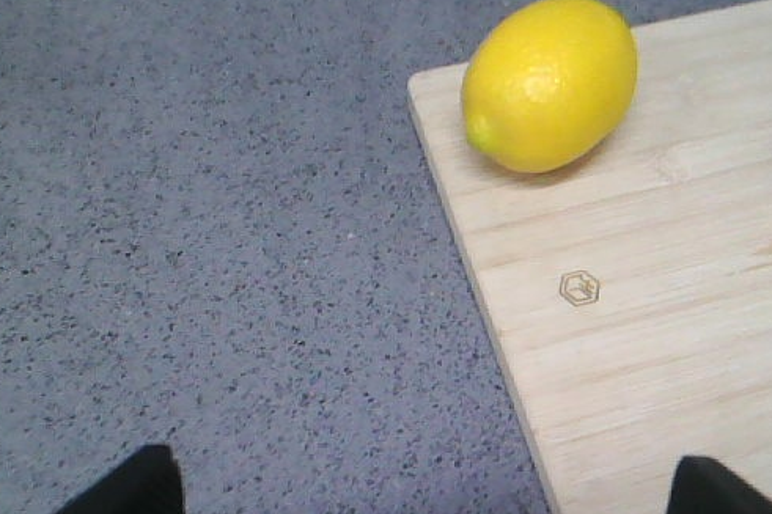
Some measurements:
How wide do my fingers need to spread to hold the lemon located at (549, 79)?
a. 79 millimetres
b. 43 millimetres
c. 24 millimetres
d. 13 millimetres
Answer: a
Can you measure the pale wooden board located at (728, 346) to the lemon located at (549, 79)?
a. 127 millimetres
b. 64 millimetres
Answer: a
